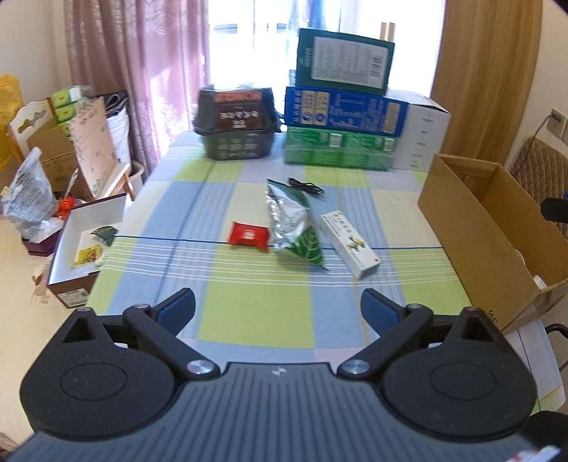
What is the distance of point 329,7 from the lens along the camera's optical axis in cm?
146.9

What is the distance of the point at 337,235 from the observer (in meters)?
0.415

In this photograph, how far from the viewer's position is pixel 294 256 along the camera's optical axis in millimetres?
379

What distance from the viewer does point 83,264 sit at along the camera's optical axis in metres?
0.666

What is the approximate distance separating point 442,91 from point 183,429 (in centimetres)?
91.7

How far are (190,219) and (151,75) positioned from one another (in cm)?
129.7

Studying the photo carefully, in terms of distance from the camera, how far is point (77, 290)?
1.745ft

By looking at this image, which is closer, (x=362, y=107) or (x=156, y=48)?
(x=362, y=107)

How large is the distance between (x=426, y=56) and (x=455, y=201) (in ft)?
1.839

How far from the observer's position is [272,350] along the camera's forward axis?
0.300 metres

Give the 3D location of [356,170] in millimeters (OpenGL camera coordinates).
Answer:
(188, 139, -610)

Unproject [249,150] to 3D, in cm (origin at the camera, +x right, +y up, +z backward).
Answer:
(-6.8, 17.9, -59.9)

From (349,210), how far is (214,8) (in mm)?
1423

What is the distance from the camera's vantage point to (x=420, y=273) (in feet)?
1.288

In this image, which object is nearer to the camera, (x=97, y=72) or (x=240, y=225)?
(x=240, y=225)

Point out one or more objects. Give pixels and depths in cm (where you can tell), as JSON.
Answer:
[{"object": "white medicine box", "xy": [350, 243], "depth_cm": 40.2}, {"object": "red packet", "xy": [249, 236], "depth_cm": 41.3}, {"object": "open white box", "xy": [85, 242], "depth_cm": 73.3}, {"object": "small black cable", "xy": [305, 186]}, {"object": "white carton", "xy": [422, 139], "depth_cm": 56.4}, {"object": "dark basket", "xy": [238, 124], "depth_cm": 53.9}]

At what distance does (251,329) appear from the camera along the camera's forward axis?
0.320 meters

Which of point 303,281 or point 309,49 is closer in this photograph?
point 303,281
